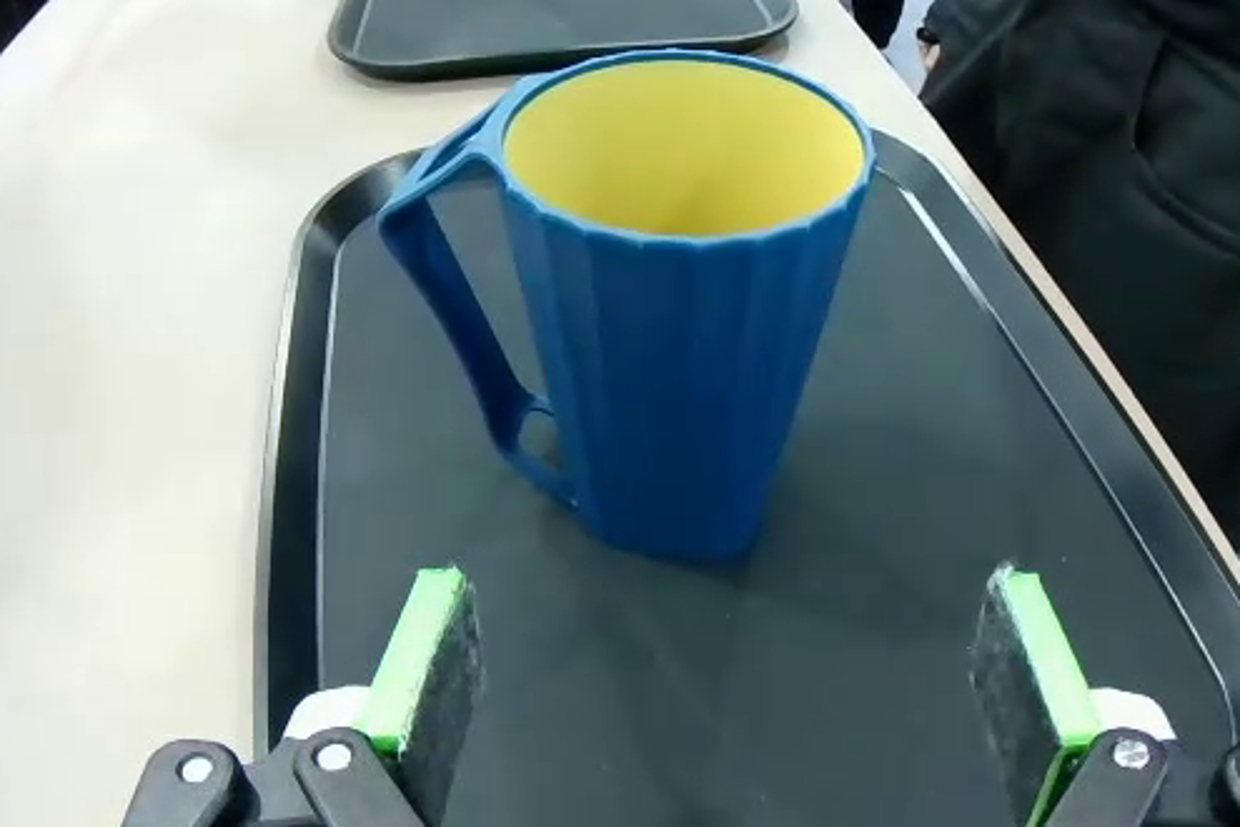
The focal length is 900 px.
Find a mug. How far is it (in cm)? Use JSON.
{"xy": [670, 301], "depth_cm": 16.7}
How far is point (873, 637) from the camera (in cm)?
23.1
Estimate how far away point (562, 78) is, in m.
0.193
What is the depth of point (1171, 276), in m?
0.413
